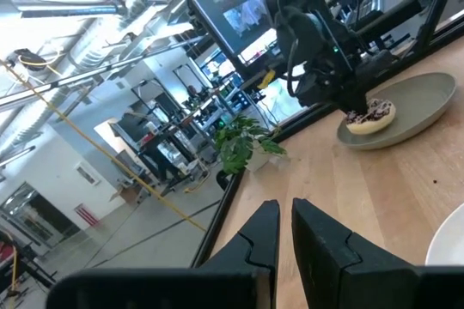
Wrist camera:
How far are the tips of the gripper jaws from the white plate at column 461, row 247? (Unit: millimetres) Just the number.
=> 204
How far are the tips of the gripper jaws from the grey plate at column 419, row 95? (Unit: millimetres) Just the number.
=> 446
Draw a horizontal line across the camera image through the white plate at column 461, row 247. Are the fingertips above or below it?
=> above
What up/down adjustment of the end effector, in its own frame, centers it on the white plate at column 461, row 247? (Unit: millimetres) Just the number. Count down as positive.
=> 91
